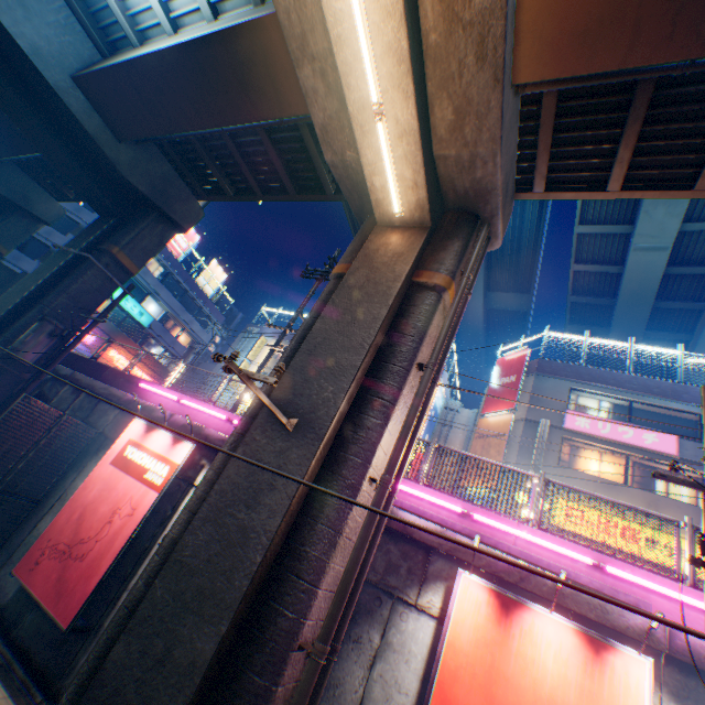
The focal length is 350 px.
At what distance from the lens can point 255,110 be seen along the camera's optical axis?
10.0m

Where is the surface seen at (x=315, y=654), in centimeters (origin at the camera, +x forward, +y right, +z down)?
(499, -52, 428)

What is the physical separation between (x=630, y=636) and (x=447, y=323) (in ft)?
19.7

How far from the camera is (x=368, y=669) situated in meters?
6.26

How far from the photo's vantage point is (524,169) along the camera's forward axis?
998cm

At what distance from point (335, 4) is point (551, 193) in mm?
7130

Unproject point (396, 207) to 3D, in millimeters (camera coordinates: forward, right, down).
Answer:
(8711, 1075, -3580)

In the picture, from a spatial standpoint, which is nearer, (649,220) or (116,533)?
(116,533)

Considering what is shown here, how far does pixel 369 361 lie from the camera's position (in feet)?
23.7

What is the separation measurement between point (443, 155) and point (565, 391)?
52.9 feet

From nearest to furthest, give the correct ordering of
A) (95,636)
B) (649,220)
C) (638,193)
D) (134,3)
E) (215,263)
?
1. (95,636)
2. (638,193)
3. (134,3)
4. (649,220)
5. (215,263)

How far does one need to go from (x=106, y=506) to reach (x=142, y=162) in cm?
1298

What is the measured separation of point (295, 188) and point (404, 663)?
14589mm

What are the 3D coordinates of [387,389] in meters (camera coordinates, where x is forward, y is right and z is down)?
(6.86, 0.68, 0.72)

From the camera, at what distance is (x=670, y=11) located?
555cm

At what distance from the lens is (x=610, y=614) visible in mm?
5676

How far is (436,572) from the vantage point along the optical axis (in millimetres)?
6789

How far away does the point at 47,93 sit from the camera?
11820 mm

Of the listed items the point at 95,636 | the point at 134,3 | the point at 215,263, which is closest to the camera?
the point at 95,636

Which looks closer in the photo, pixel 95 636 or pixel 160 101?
pixel 95 636

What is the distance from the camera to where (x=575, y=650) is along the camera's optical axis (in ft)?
17.1

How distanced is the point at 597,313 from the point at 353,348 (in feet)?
105

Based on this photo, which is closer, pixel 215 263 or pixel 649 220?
pixel 649 220
